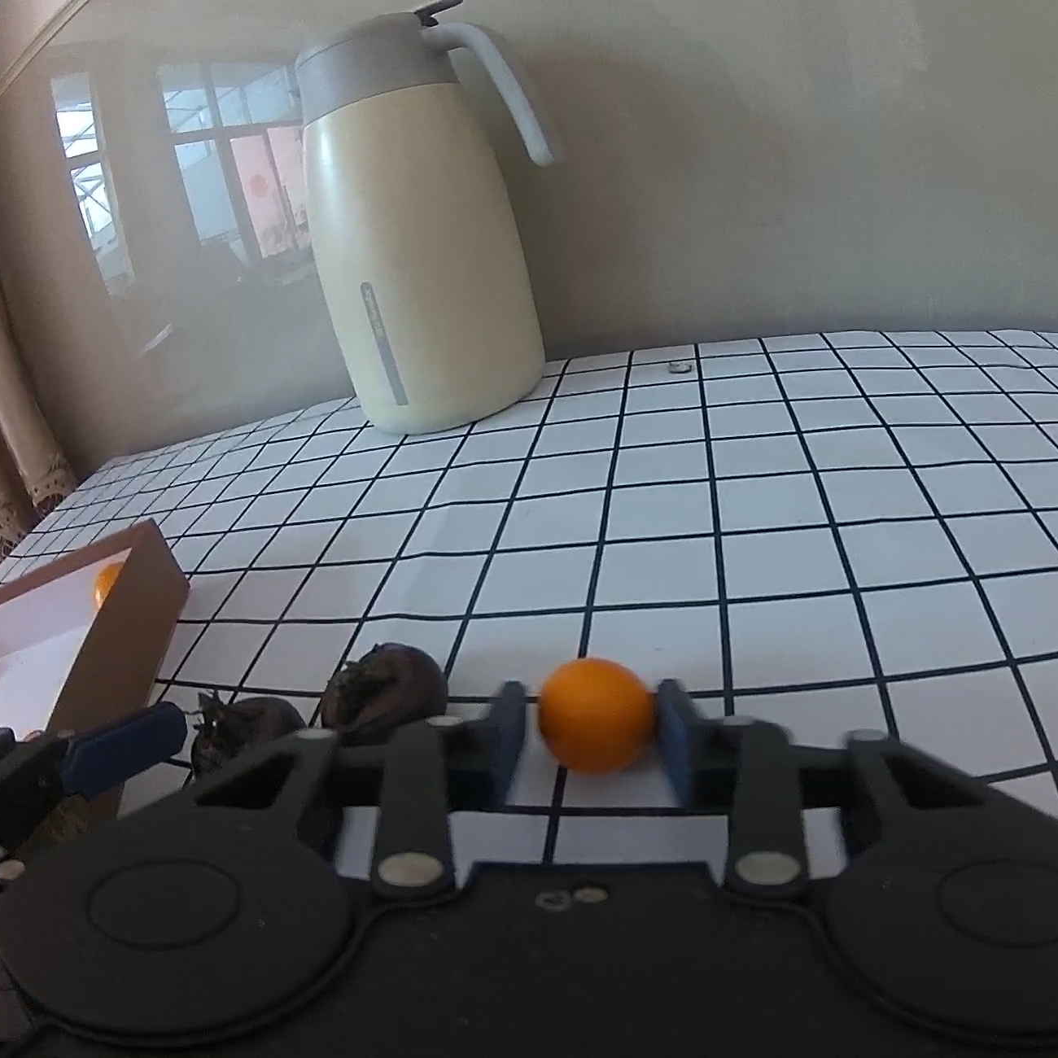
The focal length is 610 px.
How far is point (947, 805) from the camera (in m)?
0.069
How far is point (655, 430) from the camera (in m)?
0.313
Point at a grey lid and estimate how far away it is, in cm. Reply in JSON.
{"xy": [378, 56], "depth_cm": 23.5}
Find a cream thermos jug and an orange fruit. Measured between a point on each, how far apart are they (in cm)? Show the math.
Cream thermos jug: pixel (418, 255), depth ≈ 30.0 cm
Orange fruit: pixel (595, 710), depth ≈ 12.9 cm
Difference in the image plane ≈ 22.3 cm
Depth difference = 30.0 - 12.9 = 17.1 cm
Total distance = √(difference in the image plane² + depth difference²) = √(22.3² + 17.1²) = 28.1 cm
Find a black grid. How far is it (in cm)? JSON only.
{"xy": [956, 541], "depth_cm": 20.4}
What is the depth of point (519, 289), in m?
0.348
